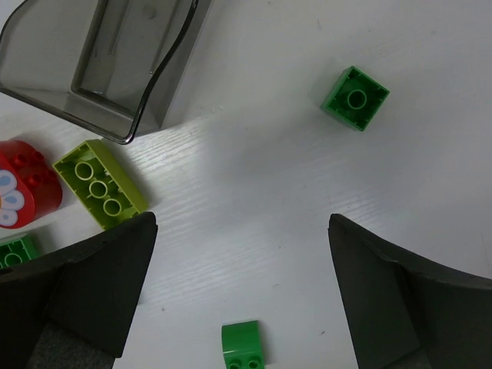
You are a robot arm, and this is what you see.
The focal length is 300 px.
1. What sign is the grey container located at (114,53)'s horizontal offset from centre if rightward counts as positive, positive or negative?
negative
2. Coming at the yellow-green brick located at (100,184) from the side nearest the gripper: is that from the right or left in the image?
right
